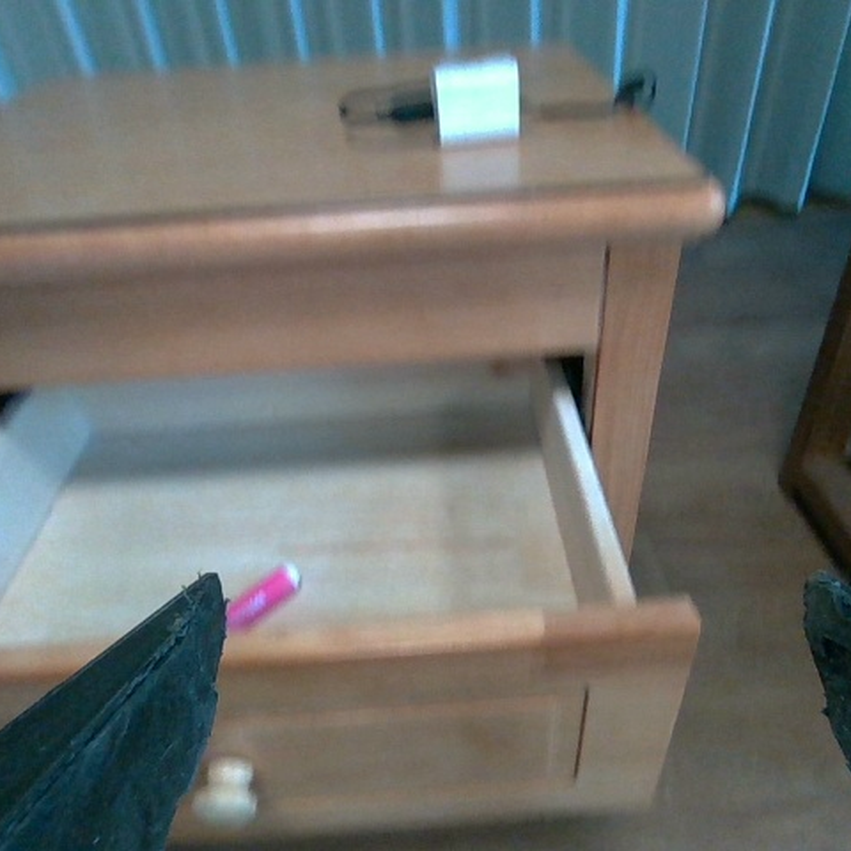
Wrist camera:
The forward offset of the knob from the gripper's fingertips along the approach axis is 9.0 cm.
To be in line with the pink marker, the fingertips should slide 10.3 cm left.
Pointing the TCP at the drawer at (468, 663) means moving it in the image down.
Compared with the jaws, the knob is off to the left.
To be aimed dead at the knob, I should move in my camera view down.
